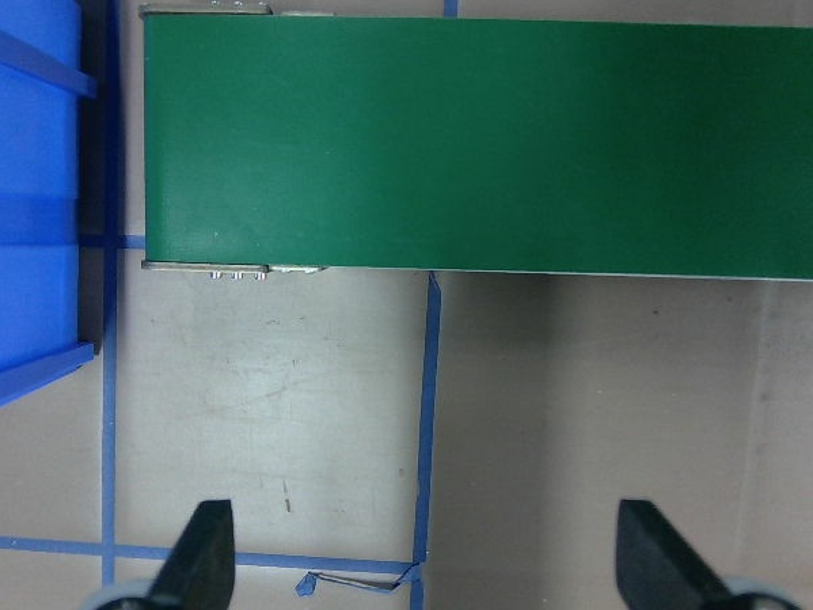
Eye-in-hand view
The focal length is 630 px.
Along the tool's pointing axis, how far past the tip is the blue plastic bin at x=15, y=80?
Approx. 0.223 meters.

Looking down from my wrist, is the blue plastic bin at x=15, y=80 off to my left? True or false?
True

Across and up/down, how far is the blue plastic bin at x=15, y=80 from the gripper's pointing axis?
Left 0.228 meters, then up 0.153 meters.

